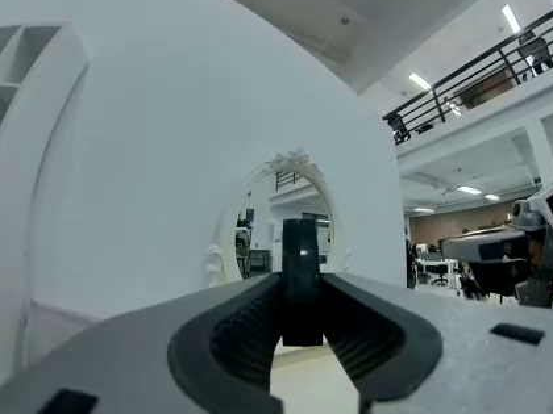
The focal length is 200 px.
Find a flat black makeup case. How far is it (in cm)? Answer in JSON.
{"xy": [299, 281], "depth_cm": 10.1}
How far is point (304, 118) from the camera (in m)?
1.02
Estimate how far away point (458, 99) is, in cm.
274.6
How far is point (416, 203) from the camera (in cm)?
561.1
